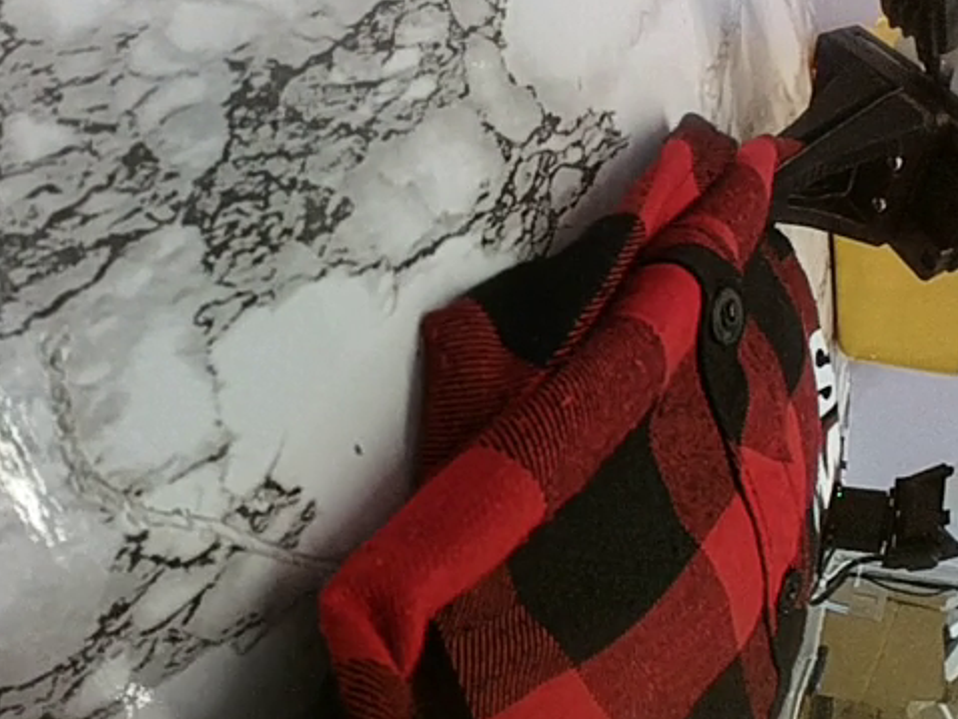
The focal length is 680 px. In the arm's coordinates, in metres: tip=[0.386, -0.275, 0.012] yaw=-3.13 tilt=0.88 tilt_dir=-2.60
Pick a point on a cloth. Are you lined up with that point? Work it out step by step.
Cloth: at (584, 595)
Where the gripper would land, going straight down: (365, 636)
Error right in the picture ~ 0.028 m
Error up in the picture ~ 0.004 m
Picture right, in the arm's axes = (cos(yaw), sin(yaw)) = (cos(-3.13), sin(-3.13)) = (-1.000, -0.012)
Picture up, in the arm's axes = (-sin(yaw), cos(yaw)) = (0.012, -1.000)
Move = error right * picture right + error up * picture up = 0.028 * (-1.000, -0.012) + 0.004 * (0.012, -1.000) = (-0.028, -0.004) m
Goal = tip + move = (0.386, -0.275) + (-0.028, -0.004) = (0.358, -0.279) m
Length of the move = sqrt((-0.028)**2 + (-0.004)**2) = 0.028 m
Lined up (within 0.02 m)? 0.028 >= 0.02, so no
